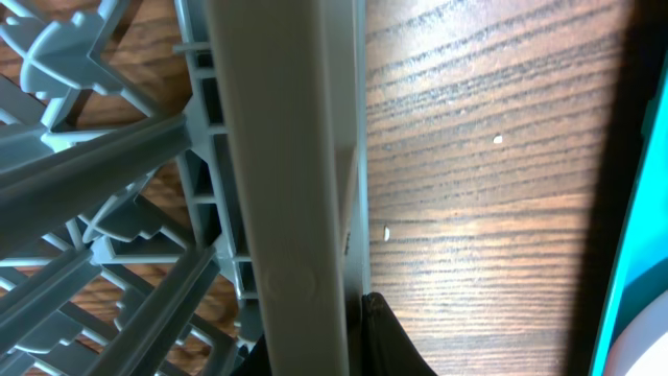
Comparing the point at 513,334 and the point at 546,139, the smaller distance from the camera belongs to the point at 546,139.
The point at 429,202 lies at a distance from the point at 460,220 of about 0.7 inches.
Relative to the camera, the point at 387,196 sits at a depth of 5.6 inches.
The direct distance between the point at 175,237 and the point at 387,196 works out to 3.5 inches.
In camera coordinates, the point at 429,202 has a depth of 5.6 inches.
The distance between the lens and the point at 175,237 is 5.5 inches.
